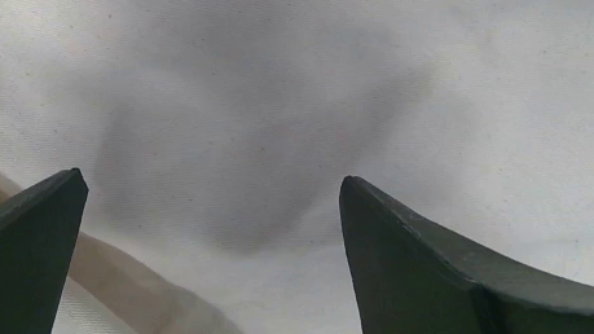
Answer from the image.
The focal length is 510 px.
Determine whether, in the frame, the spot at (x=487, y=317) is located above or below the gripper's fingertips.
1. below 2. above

1

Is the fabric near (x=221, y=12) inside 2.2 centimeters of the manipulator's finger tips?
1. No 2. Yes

1

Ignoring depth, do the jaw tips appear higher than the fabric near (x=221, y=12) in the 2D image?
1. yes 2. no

2

